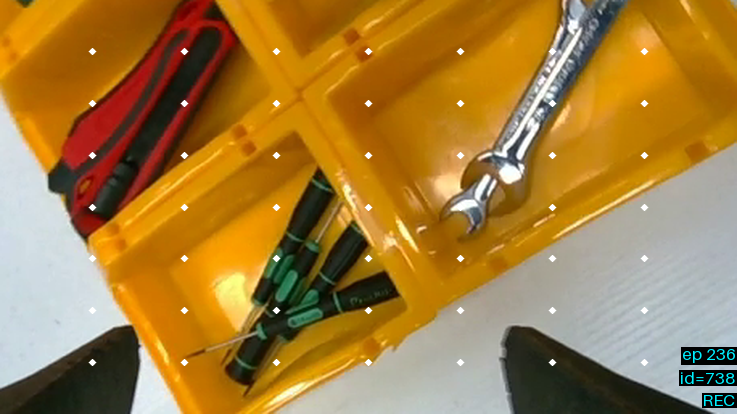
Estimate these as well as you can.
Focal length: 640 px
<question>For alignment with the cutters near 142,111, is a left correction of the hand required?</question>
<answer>Yes</answer>
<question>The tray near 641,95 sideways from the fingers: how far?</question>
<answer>Right: 16.1 centimeters</answer>
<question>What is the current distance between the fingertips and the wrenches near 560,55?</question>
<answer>23.8 centimeters</answer>
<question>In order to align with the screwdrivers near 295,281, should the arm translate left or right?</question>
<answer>Left</answer>
